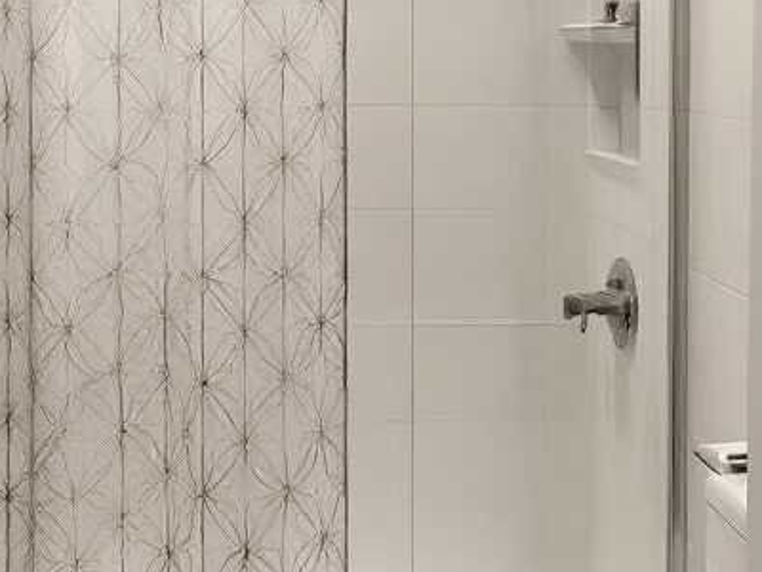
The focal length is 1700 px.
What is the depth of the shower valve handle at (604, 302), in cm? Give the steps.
Endpoints: (621, 258), (621, 346)
Real size ≈ 15.5 cm
Apparent size = 346 - 258 = 88 px
Distance from the camera = focal length · real size / apparent size = 1700 · 15.5 / 88 = 299.4 cm
